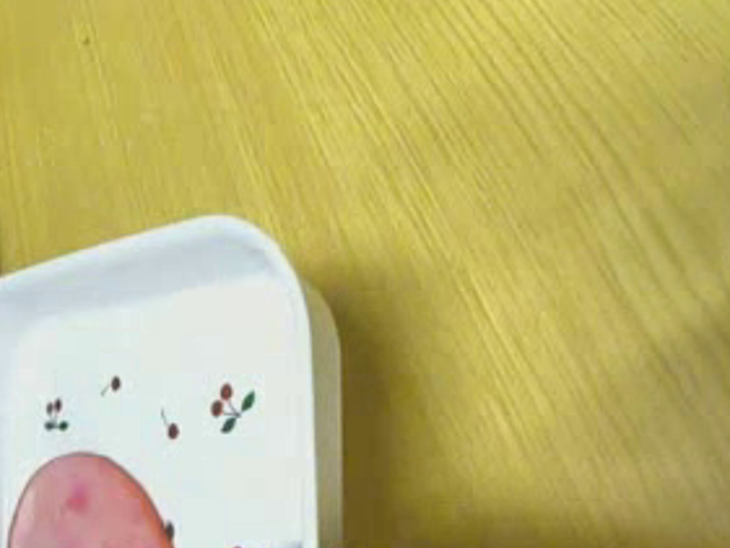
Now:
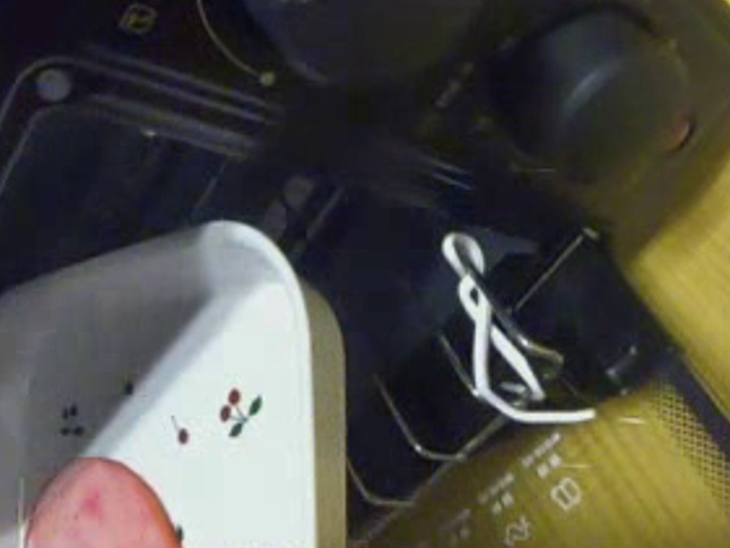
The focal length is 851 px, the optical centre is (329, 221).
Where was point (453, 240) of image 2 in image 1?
out of view
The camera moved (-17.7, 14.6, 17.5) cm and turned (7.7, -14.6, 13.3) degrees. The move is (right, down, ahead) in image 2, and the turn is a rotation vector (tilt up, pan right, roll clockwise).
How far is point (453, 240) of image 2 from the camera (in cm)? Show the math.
Same point in image 1: out of view, so can't triangulate
Depth by eye ≈ 20.4 cm
